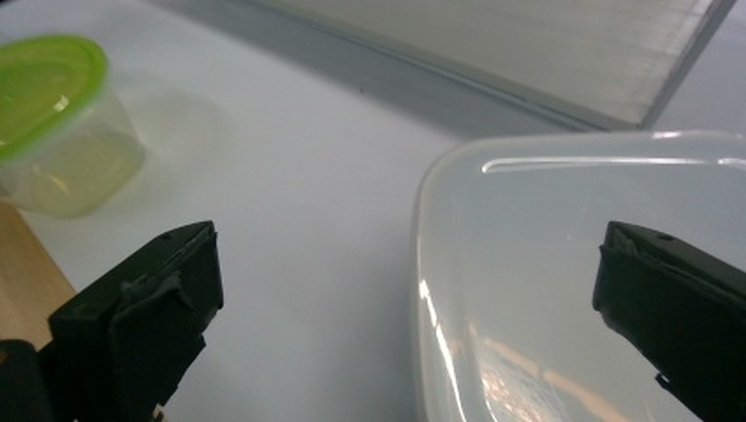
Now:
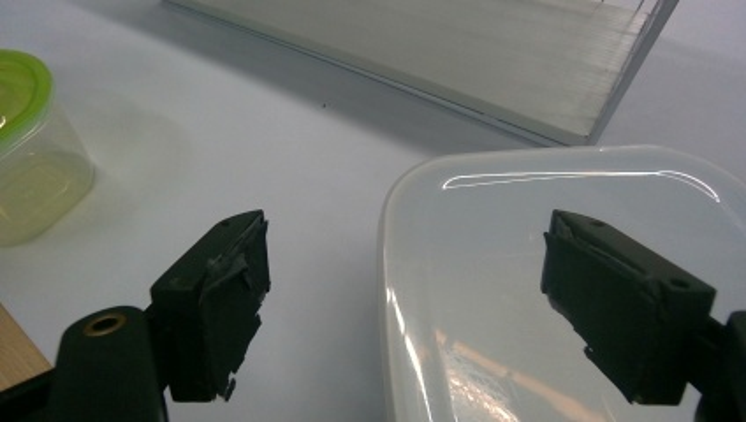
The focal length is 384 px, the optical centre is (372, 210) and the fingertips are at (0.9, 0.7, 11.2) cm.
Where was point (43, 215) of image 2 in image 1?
[97, 191]
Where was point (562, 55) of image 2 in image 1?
[615, 38]
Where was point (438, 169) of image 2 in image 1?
[476, 155]
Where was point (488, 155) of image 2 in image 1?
[530, 142]
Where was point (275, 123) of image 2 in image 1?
[313, 108]
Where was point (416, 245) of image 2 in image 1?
[451, 235]
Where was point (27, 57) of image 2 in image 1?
[87, 41]
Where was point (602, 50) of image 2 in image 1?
[661, 32]
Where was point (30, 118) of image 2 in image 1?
[87, 100]
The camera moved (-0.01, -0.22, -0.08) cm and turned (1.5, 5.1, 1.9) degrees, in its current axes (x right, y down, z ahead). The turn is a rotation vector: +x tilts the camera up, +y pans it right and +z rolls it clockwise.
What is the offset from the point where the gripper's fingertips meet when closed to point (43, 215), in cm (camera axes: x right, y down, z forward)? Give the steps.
Same point in image 1: (97, 191)
Lens distortion: small
Corrected for the turn = (97, 191) rotated by (-1.5, -5.1, -1.9) degrees = (41, 210)
Shift in y = 210 - 215 = -5 px, too small to triangulate
Depth by eye ≈ 21.0 cm
Right of the camera ≈ -18.2 cm
Down from the camera ≈ 0.3 cm
From the fingertips = (right, down, depth) - fingertips = (-18.2, 0.3, 21.0) - (0.9, 0.7, 11.2) = (-19.1, -0.4, 9.8) cm
Between the fingers? no
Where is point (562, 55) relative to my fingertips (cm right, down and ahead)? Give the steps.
Same point in image 1: (615, 38)
Lens distortion: small
Corrected for the turn = (615, 38) rotated by (-1.5, -5.1, -1.9) degrees = (562, 51)
Shift in y = 51 - 55 = -4 px, too small to triangulate
Depth by eye ≈ 25.4 cm
Right of the camera ≈ 12.7 cm
Down from the camera ≈ -10.4 cm
From the fingertips = (right, down, depth) - fingertips = (12.7, -10.4, 25.4) - (0.9, 0.7, 11.2) = (11.8, -11.1, 14.2) cm
Between the fingers? no
